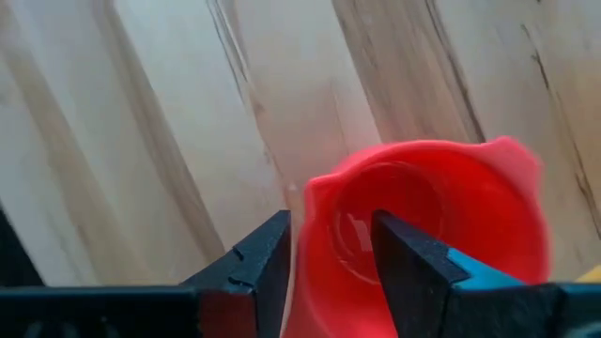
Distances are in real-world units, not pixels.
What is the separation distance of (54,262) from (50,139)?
0.062m

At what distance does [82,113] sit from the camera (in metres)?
0.138

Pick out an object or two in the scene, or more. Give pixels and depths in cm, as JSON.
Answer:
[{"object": "red cup", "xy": [441, 216], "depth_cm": 13.5}]

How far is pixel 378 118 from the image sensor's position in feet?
0.443

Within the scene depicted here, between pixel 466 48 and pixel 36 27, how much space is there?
0.188 metres

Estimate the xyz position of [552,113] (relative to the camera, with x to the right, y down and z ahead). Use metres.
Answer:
(0.108, -0.025, 0.133)

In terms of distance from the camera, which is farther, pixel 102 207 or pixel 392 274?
pixel 102 207

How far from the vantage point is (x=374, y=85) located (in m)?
0.133

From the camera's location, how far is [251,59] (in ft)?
0.434

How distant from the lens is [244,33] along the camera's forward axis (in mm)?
131

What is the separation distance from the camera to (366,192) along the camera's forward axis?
13.5 cm

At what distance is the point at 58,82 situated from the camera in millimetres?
136

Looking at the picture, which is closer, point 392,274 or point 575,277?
point 392,274

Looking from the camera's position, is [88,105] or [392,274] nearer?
[392,274]

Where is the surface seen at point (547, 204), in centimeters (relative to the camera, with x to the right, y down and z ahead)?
(11.1, 1.6, 13.9)

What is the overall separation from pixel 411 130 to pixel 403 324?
0.083 m

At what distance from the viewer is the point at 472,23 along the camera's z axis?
0.418ft

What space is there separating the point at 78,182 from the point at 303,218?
10.9 centimetres
